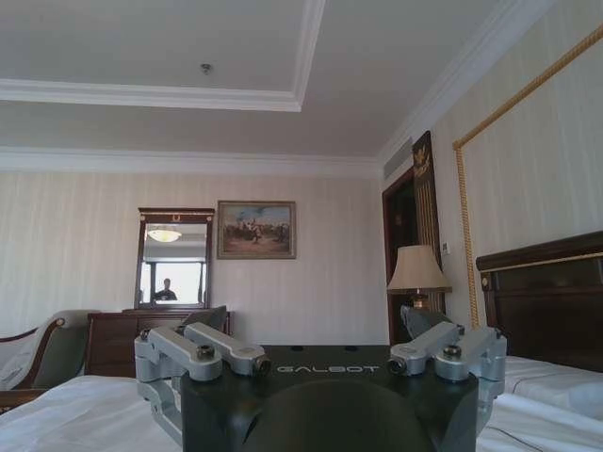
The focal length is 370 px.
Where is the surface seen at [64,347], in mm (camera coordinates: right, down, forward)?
(-1860, 937, 2930)

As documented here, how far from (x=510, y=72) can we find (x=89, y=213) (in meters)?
3.706

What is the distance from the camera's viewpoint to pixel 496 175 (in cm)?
207.7

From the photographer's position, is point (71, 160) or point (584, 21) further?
point (71, 160)

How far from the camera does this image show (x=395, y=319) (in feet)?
11.940

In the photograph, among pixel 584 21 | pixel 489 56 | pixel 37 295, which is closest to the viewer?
pixel 584 21

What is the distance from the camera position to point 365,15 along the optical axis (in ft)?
6.757

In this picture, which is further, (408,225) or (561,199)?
(408,225)

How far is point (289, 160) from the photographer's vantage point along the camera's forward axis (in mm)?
3986

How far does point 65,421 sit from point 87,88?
260.9cm

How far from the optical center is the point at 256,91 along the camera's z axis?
2.967 meters

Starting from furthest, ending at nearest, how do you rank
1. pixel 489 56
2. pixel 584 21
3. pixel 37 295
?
1. pixel 37 295
2. pixel 489 56
3. pixel 584 21

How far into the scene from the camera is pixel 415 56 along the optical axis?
2414mm

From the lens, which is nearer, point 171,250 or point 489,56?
point 489,56

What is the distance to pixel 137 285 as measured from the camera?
352.7 cm

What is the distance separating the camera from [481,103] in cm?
222.3

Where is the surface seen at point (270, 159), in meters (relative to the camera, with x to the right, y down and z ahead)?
(-0.283, -0.753, 3.962)

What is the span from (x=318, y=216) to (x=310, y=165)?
571 mm

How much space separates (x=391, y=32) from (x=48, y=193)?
11.412 feet

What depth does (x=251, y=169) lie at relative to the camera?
154.72 inches

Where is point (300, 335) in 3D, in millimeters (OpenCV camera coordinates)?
(27, 1044, 3640)

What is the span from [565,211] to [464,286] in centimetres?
89.5

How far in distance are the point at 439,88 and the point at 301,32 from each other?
110.5 centimetres
